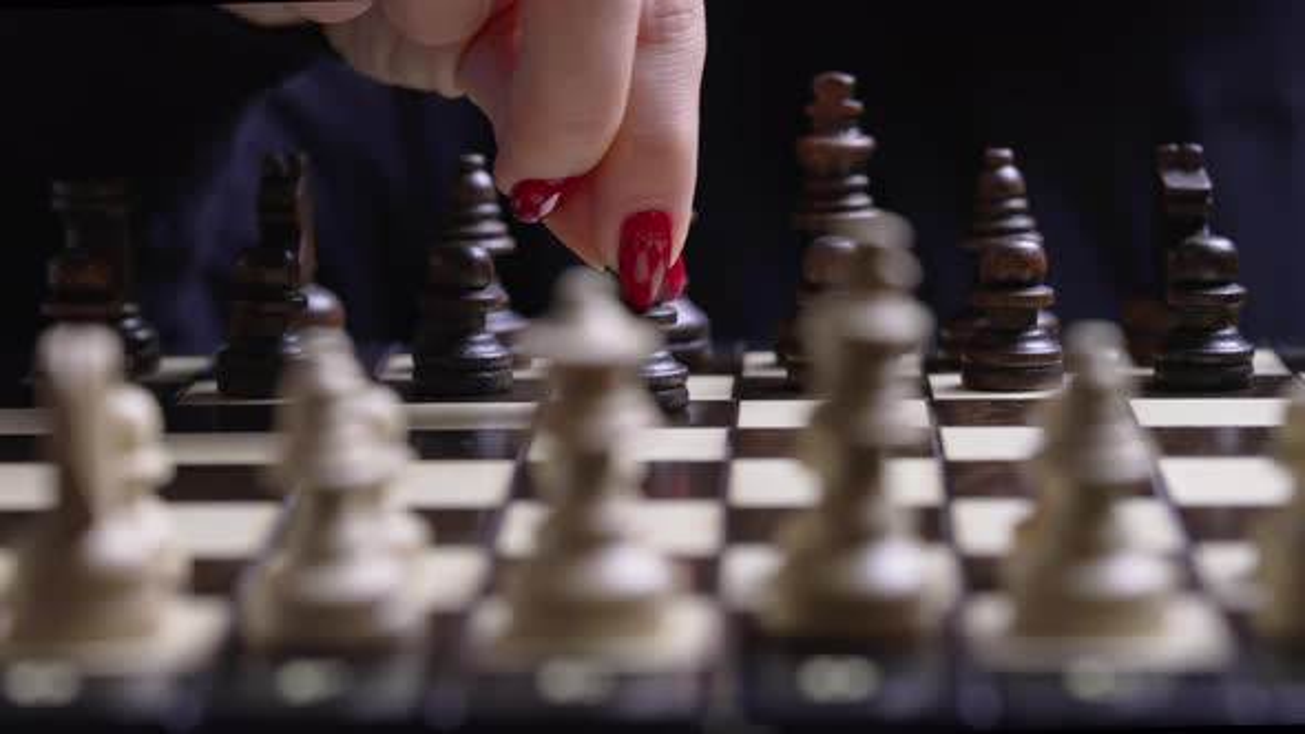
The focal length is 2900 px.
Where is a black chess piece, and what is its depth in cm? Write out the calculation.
Pixel: (828, 186)
Endpoints: (792, 381), (848, 76)
Size in pixels = √((848 − 792)² + (381 − 76)²) = 310 px
Real size ≈ 4.8 cm
Distance from the camera = focal length × real size ÷ size in pixels = 2900 × 4.8 ÷ 310 = 44.9 cm
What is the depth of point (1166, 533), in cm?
34.1
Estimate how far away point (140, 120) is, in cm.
52.2
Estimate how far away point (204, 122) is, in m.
0.521
